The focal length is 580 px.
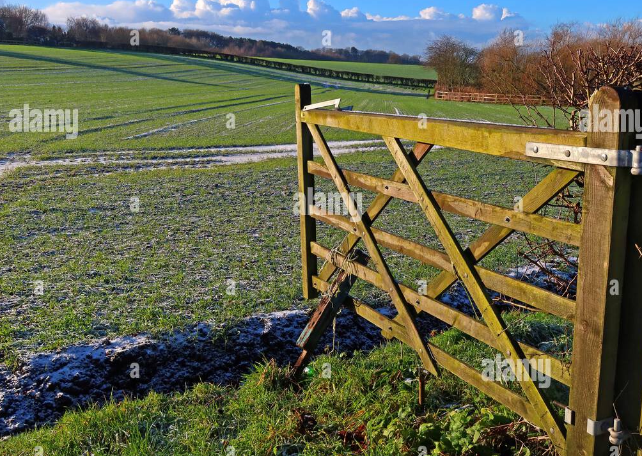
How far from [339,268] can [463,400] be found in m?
1.67

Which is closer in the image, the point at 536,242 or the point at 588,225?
the point at 588,225

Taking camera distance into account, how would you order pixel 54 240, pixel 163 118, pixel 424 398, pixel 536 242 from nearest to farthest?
pixel 424 398
pixel 536 242
pixel 54 240
pixel 163 118

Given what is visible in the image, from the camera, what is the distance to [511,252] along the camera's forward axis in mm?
9850

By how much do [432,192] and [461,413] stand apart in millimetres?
1568

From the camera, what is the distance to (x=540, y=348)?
5754 millimetres

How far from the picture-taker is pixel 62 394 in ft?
19.1

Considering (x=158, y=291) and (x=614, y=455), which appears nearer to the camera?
(x=614, y=455)

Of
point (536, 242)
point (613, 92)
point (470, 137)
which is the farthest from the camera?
point (536, 242)

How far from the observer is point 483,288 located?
11.5ft

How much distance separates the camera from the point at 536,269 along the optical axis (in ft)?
29.8

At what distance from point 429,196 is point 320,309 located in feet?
6.81

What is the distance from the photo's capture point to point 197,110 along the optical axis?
128ft

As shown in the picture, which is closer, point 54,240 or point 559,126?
point 54,240

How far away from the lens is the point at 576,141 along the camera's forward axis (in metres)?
2.77

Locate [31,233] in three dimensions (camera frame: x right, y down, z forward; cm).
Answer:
(-558, 10, 1115)

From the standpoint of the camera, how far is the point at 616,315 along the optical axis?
109 inches

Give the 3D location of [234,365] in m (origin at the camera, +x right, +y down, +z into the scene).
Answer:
(-0.98, 1.55, 6.48)

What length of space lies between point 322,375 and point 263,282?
10.9 ft

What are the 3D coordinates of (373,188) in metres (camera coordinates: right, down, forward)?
(0.43, -0.32, 4.68)

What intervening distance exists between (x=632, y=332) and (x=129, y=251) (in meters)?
8.64

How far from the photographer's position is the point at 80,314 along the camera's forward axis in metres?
7.37

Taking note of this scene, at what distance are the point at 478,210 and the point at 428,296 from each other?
1035mm
